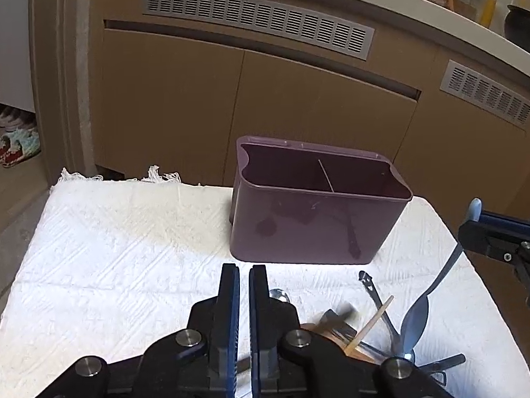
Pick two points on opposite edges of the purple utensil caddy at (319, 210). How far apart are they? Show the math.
Physical size ~ 13.7 cm
Opposite edges: (315, 263), (326, 145)
Size in pixels = sqrt((326 - 315)**2 + (263 - 145)**2) = 119 px
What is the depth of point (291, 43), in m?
0.719
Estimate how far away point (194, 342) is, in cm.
7.5
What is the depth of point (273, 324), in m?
0.086
